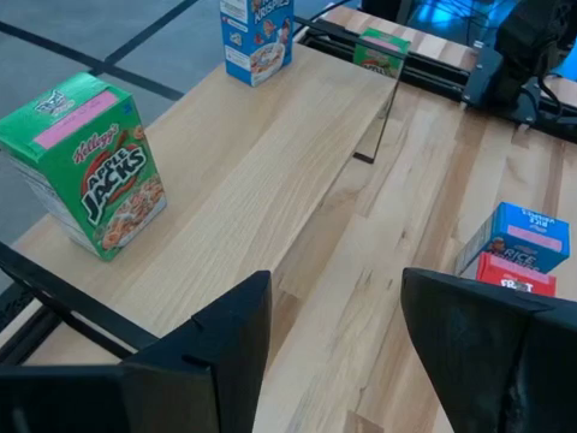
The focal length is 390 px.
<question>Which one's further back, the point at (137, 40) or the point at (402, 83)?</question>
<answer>The point at (137, 40), I'd say.</answer>
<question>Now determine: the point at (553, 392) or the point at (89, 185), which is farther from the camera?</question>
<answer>The point at (89, 185) is more distant.</answer>
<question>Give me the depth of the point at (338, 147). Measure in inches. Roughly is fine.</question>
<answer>The camera is 16 inches from the point at (338, 147).</answer>
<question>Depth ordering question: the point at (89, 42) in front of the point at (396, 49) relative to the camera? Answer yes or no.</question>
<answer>no</answer>
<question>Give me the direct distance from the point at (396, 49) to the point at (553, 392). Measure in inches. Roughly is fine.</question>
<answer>Best guess: 23 inches.</answer>
